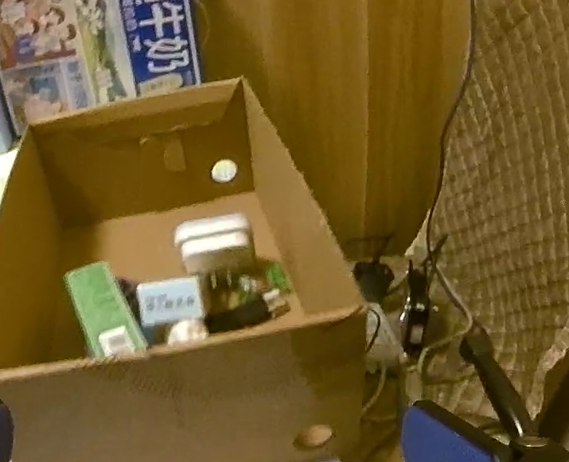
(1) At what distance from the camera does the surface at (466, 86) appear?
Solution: Somewhere near 88.9 cm.
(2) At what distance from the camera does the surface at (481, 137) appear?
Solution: Somewhere near 87.1 cm.
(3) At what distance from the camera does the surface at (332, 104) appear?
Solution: Somewhere near 97.5 cm.
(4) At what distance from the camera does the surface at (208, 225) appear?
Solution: Somewhere near 47.5 cm.
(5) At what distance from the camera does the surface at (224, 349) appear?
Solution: Somewhere near 28.8 cm.
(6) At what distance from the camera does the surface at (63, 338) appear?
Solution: Somewhere near 46.4 cm.
